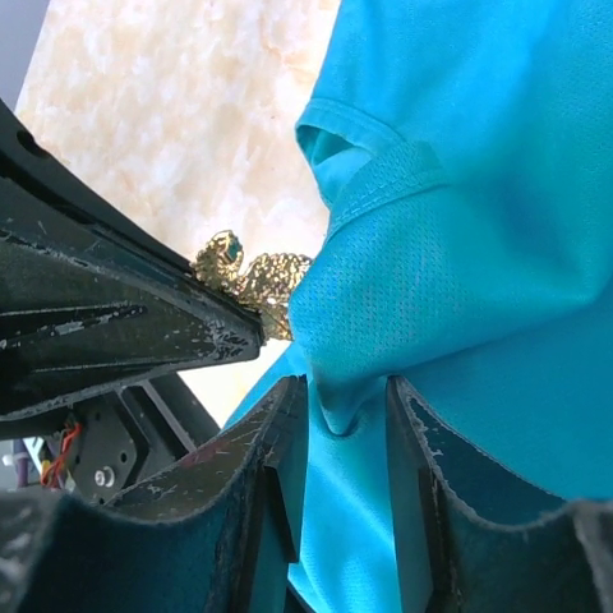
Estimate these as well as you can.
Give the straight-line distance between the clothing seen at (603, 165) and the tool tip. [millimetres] 100mm
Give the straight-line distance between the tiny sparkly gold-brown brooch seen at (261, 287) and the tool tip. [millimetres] 38mm
